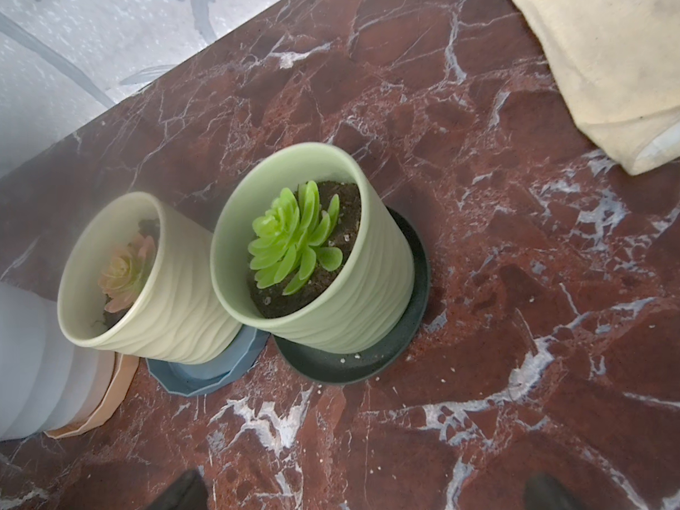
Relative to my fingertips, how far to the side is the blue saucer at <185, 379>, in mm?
left by 154 millimetres
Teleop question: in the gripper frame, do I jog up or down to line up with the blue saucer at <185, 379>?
down
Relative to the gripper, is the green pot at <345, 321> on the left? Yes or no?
yes
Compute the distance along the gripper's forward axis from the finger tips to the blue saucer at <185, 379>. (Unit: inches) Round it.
7 inches
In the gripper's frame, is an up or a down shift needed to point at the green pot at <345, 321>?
down
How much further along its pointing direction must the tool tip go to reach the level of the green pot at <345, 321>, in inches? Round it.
4 inches
